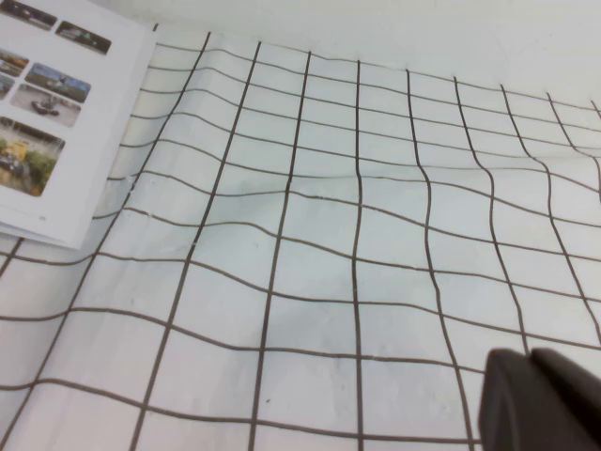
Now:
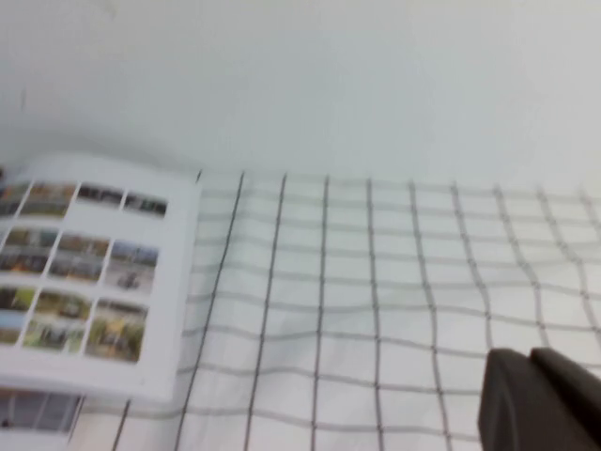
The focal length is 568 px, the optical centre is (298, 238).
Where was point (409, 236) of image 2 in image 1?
[403, 116]
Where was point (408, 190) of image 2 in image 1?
[405, 76]
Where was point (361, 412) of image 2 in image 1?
[332, 283]
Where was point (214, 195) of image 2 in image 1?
[171, 50]
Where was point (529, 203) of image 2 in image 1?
[538, 105]
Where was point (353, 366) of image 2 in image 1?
[326, 232]
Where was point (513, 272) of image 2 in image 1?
[521, 164]
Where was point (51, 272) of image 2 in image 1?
out of view
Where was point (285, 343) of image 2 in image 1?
[243, 200]
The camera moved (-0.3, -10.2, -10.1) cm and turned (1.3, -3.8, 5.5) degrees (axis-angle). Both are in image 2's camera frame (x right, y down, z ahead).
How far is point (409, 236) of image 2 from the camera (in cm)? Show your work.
Match in image 1: (403, 116)
Lens distortion: small
Corrected for the turn = (403, 116) rotated by (-1.3, 3.8, -5.5) degrees = (430, 116)
Shift in y = 116 - 236 = -120 px
Pixels from centre = 116 - 238 = -122 px
Depth = (focal length * move down - pixels from centre * move ahead) / shift = (568 * (-10.2) - (-122) * (-10.1)) / (-120) = (-5793.6 - 1232.2) / (-120) = -7025.8 / (-120) = 58.5 cm
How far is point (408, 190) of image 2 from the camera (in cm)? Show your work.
Match in image 1: (405, 76)
Lens distortion: small
Corrected for the turn = (405, 76) rotated by (-1.3, 3.8, -5.5) degrees = (428, 76)
Shift in y = 76 - 190 = -114 px
Pixels from centre = 76 - 238 = -162 px
Depth = (focal length * move down - pixels from centre * move ahead) / shift = (568 * (-10.2) - (-162) * (-10.1)) / (-114) = (-5793.6 - 1636.2) / (-114) = -7429.8 / (-114) = 65.2 cm
